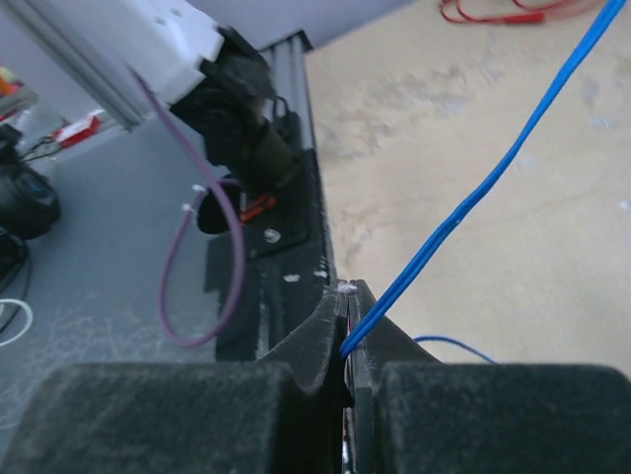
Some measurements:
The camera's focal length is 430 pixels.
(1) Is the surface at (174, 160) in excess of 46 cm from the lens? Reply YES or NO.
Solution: YES
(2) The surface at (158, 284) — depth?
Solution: 46.3 cm
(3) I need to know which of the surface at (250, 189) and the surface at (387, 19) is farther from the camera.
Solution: The surface at (387, 19)
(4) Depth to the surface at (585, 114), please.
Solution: 34.5 cm
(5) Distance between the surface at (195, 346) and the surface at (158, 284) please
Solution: 10.4 cm
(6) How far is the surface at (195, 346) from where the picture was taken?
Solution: 39.1 cm
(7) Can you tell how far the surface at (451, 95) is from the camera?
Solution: 43.2 cm
